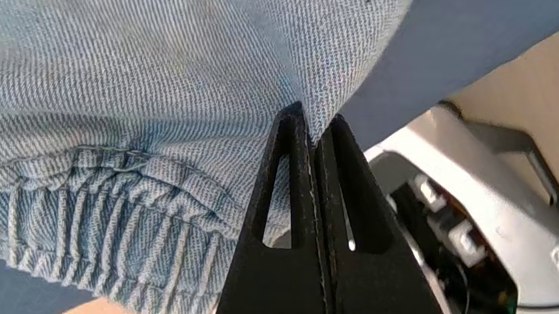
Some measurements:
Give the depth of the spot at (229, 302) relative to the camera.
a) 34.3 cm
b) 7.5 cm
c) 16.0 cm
b) 7.5 cm
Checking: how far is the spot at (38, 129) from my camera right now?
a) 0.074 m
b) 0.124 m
b) 0.124 m
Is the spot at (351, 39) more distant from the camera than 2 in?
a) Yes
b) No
a) Yes
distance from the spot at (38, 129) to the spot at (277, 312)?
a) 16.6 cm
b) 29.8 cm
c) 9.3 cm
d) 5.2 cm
c) 9.3 cm
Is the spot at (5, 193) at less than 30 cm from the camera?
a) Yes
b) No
a) Yes
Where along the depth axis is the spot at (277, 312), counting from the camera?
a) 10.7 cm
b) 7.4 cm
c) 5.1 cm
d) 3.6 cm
b) 7.4 cm
